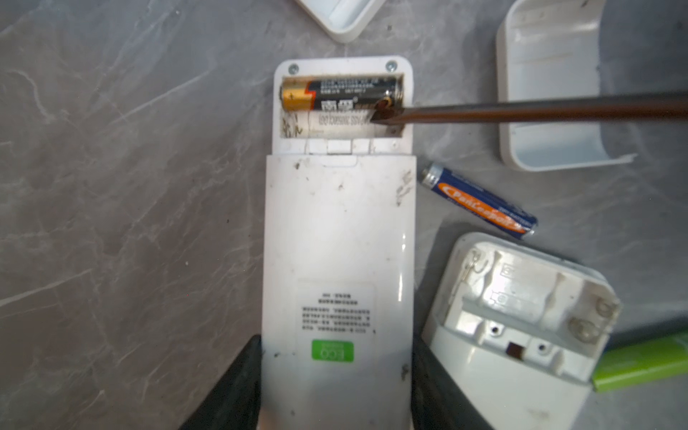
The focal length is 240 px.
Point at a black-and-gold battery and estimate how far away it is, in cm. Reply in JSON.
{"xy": [345, 93], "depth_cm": 8.8}
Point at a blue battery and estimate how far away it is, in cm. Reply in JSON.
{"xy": [469, 196], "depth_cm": 9.0}
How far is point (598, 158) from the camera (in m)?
0.09
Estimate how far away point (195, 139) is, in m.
0.12
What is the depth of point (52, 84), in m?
0.13
